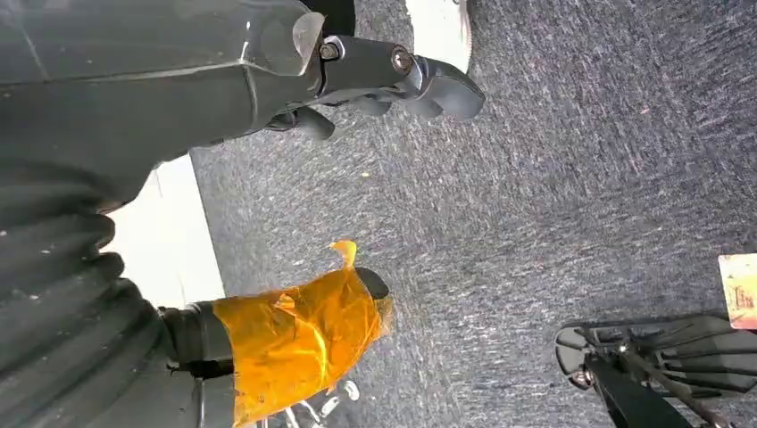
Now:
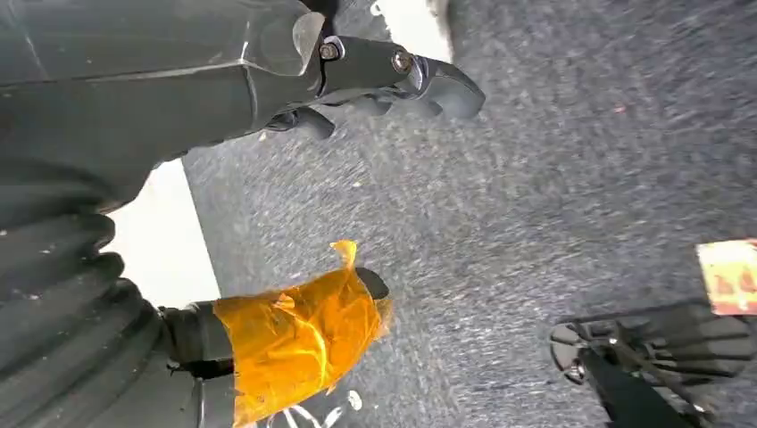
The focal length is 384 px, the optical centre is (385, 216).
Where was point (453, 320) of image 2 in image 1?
[457, 317]
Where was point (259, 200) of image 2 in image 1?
[264, 184]
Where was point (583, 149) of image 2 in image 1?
[603, 150]
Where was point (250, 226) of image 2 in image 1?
[254, 210]
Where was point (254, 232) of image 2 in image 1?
[258, 217]
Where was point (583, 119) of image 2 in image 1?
[606, 119]
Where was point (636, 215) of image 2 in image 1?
[655, 221]
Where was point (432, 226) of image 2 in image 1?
[441, 220]
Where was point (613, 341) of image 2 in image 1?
[623, 348]
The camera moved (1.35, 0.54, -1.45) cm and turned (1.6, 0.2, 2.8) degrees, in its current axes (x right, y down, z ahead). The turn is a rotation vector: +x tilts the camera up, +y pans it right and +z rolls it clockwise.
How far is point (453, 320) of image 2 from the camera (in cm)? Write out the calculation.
Match in image 1: (457, 317)
Lens distortion: small
Without the rotation = (457, 317) rotated by (-1.6, -0.2, -2.8) degrees = (461, 325)
Disparity in x = 461 - 453 = 8 px, too small to triangulate
Depth by eye ≈ 73.4 cm
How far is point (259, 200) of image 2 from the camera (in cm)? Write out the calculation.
Match in image 1: (264, 184)
Lens distortion: small
Without the rotation = (264, 184) rotated by (-1.6, -0.2, -2.8) degrees = (262, 201)
Disparity in x = 262 - 259 = 3 px, too small to triangulate
Depth by eye ≈ 109.8 cm
